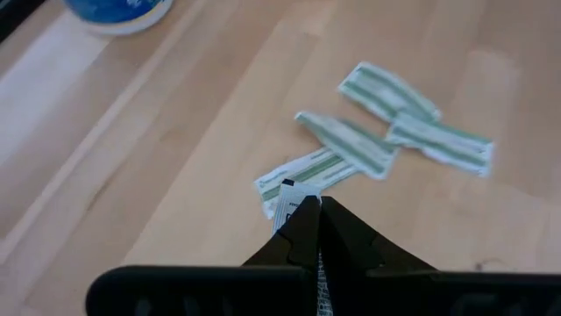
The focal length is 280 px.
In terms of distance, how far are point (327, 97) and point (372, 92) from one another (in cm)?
4.1

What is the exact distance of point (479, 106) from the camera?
25.4 cm

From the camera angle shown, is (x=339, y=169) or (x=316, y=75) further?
(x=316, y=75)

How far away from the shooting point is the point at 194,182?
23.1 centimetres

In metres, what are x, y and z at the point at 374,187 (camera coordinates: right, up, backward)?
(0.074, -0.022, -0.229)

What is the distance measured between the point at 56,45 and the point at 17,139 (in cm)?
10.2

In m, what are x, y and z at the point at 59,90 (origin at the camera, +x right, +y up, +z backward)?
(-0.208, 0.064, -0.261)

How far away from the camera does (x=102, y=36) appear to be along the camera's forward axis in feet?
0.926

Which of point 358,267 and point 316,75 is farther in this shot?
point 316,75

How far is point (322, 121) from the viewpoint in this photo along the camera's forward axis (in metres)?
0.241

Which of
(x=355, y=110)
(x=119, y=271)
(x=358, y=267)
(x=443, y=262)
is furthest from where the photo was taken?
(x=355, y=110)

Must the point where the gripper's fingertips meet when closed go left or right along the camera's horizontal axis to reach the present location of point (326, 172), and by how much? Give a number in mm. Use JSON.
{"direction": "right", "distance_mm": 25}

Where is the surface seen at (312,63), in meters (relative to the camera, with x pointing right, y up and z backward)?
(0.028, 0.092, -0.270)

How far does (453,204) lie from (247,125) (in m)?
0.181

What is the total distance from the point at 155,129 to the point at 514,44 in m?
0.353

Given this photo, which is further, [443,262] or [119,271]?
[443,262]

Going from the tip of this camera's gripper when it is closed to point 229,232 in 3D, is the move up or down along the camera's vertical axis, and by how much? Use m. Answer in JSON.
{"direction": "down", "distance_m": 0.036}

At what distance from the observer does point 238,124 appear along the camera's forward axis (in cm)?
24.9

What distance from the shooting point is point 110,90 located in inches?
10.27

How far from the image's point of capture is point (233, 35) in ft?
0.925

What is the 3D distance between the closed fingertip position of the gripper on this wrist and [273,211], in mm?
116

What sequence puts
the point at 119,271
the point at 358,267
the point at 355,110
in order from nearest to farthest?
the point at 119,271 < the point at 358,267 < the point at 355,110

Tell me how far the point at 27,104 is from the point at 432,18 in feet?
1.311

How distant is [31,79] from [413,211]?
0.361m

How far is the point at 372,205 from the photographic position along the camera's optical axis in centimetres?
22.4

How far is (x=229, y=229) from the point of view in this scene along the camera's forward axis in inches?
8.58

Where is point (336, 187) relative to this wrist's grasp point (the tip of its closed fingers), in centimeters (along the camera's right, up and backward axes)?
(3.3, -0.3, -12.0)
